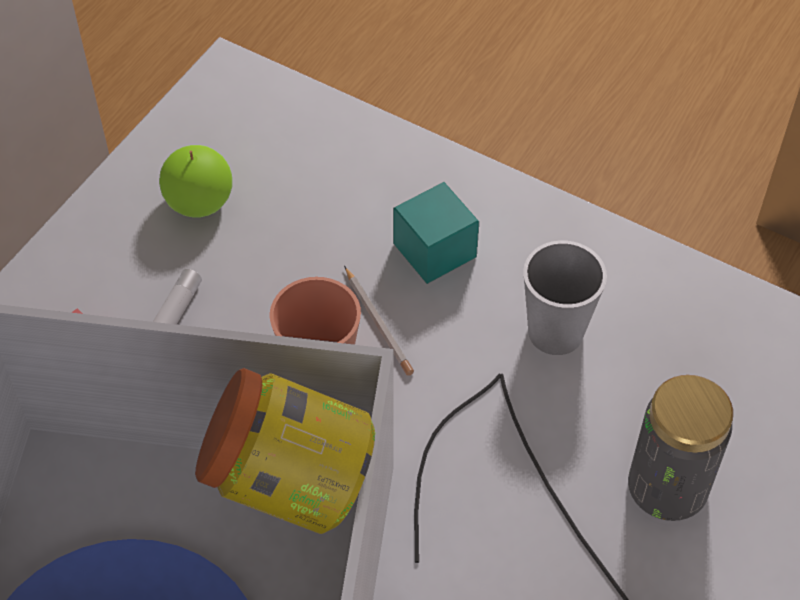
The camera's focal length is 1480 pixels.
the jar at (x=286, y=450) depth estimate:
0.94 meters
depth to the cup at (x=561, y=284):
1.23 meters
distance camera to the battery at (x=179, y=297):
1.24 meters
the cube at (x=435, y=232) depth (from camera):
1.24 meters
